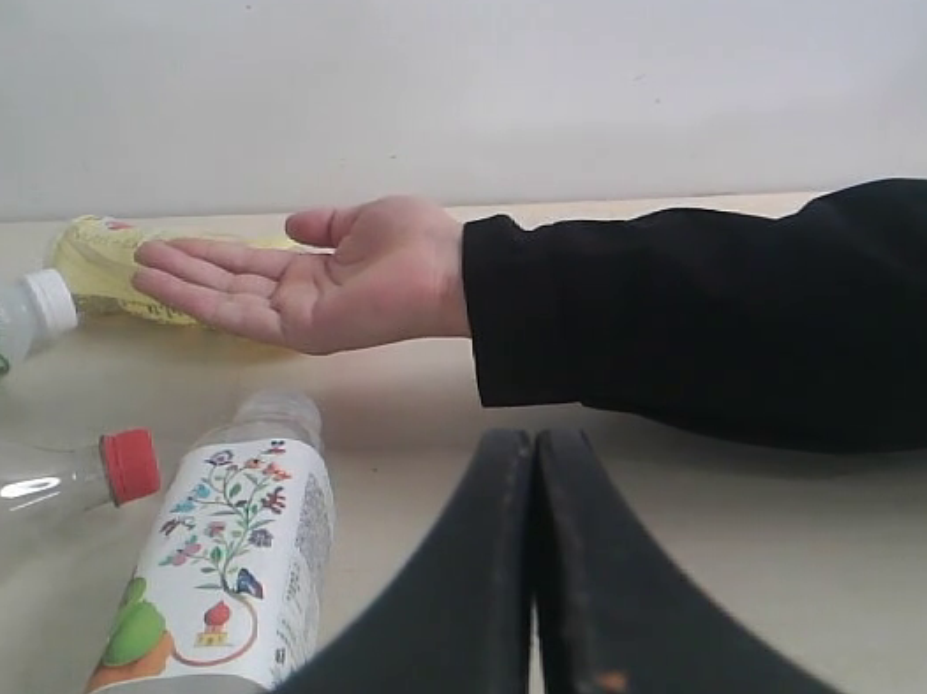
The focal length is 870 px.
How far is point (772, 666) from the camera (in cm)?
6.5
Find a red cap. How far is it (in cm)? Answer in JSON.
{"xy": [127, 451], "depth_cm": 39.2}
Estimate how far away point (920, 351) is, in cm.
33.4
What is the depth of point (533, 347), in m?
0.36
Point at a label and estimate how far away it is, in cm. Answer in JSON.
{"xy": [221, 601], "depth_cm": 27.5}
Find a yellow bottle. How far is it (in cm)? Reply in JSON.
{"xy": [92, 251], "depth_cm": 54.2}
